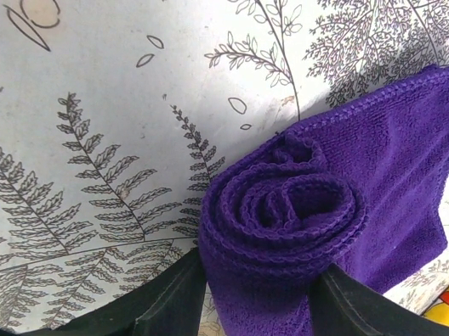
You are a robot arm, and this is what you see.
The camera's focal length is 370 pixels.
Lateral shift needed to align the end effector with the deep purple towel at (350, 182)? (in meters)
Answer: Right 0.034 meters.
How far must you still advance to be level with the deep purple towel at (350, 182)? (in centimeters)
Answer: 0.9 centimeters.
